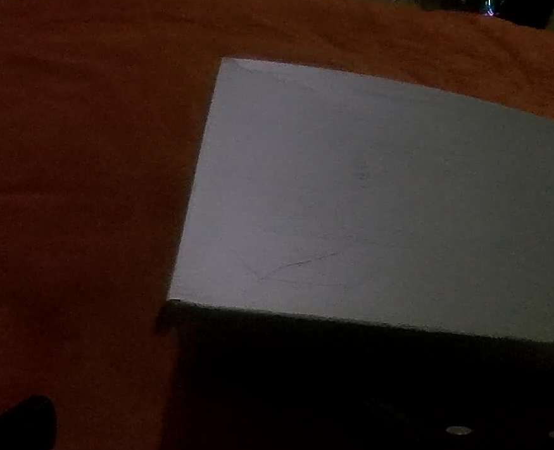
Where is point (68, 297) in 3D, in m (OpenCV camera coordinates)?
(-0.161, 0.054, 0.339)

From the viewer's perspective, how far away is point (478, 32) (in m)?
0.764

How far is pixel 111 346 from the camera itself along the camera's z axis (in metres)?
0.317

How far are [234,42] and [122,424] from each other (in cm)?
51.8

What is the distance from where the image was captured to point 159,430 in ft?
0.923

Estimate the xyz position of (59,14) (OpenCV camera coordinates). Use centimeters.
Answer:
(-34.9, -36.9, 68.3)

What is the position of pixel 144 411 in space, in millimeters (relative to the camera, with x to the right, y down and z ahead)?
(-87, 124, 289)

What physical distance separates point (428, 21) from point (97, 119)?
59.2 centimetres

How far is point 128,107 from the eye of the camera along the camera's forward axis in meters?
0.505

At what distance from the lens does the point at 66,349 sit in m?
0.310

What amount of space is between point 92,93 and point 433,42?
522mm

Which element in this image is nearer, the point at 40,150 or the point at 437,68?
the point at 40,150

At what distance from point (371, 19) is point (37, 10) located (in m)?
0.573

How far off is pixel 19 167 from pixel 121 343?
23.8 centimetres

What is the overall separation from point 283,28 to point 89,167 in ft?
1.262

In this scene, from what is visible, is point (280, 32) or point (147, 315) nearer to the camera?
point (147, 315)

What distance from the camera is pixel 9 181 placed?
0.416 meters

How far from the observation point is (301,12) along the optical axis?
71.3cm

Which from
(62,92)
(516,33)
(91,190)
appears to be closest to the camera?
(91,190)

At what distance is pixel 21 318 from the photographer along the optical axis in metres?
0.322

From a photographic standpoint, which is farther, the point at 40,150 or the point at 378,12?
the point at 378,12

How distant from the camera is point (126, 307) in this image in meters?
0.339

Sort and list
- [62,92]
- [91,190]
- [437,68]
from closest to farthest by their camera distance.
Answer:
[91,190] → [62,92] → [437,68]
